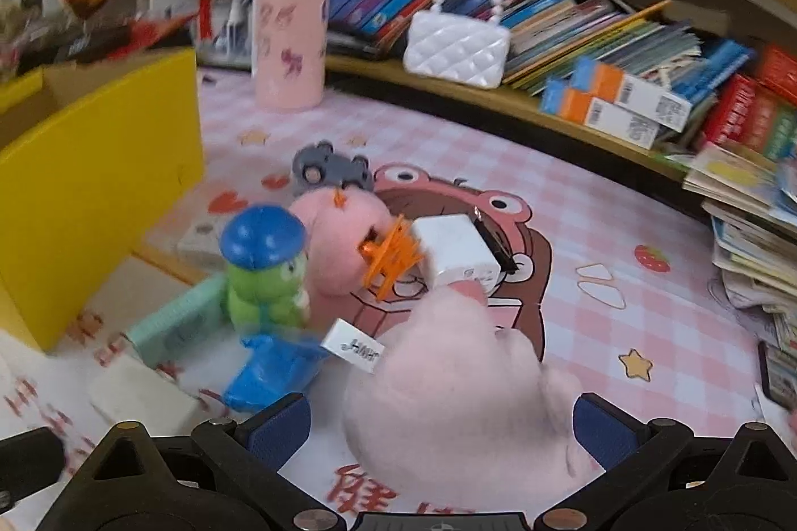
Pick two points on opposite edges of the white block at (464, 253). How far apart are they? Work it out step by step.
Physical size: about 4.3 cm
Edges: (420, 262), (489, 249)
Size in pixels = sqrt((489 - 420)^2 + (262 - 249)^2) = 70 px
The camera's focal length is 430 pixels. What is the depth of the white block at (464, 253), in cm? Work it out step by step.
Distance = focal length * physical size / size in pixels = 430 * 4.3 / 70 = 26.4 cm
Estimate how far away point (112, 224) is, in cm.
21.9
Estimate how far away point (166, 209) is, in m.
0.277
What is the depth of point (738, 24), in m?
0.391
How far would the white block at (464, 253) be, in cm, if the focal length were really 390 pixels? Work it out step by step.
Distance = focal length * physical size / size in pixels = 390 * 4.3 / 70 = 24.0 cm
